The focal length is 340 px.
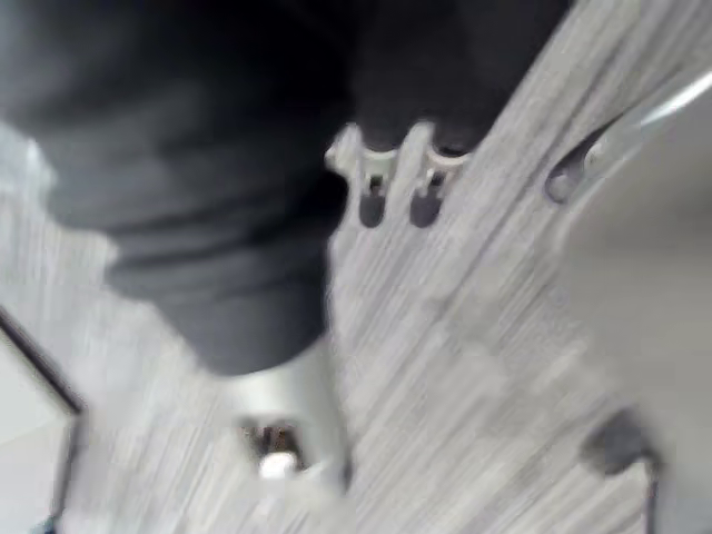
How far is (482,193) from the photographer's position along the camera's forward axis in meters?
0.532

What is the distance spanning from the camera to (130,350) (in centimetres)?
103.7

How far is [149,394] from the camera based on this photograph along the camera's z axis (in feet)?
3.409

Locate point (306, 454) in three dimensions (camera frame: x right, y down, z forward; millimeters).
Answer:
(-9, 38, 73)

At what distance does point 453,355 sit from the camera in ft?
1.984

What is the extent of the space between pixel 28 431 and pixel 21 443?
42 mm

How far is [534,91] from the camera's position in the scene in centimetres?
47.9

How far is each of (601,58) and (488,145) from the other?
16.1cm

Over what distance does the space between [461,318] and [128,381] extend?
1.051 metres

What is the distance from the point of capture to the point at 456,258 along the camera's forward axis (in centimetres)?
56.8

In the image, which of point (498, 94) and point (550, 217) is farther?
point (550, 217)

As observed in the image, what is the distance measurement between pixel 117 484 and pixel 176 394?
624 mm

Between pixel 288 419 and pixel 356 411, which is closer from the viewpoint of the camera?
pixel 288 419

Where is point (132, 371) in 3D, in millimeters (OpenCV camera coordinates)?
(-671, 290, 1053)

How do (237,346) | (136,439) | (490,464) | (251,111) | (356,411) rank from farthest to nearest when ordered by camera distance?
1. (136,439)
2. (356,411)
3. (490,464)
4. (237,346)
5. (251,111)

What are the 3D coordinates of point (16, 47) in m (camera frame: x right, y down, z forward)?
(-0.038, -0.026, 0.037)

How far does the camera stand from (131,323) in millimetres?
1004

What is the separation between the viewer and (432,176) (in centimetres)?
14.9

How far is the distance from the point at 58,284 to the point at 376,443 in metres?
1.173

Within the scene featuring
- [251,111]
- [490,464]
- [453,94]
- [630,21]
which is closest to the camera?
[251,111]

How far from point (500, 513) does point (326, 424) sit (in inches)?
29.31

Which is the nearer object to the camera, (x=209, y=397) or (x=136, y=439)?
(x=209, y=397)

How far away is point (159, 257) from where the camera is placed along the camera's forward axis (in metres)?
0.058
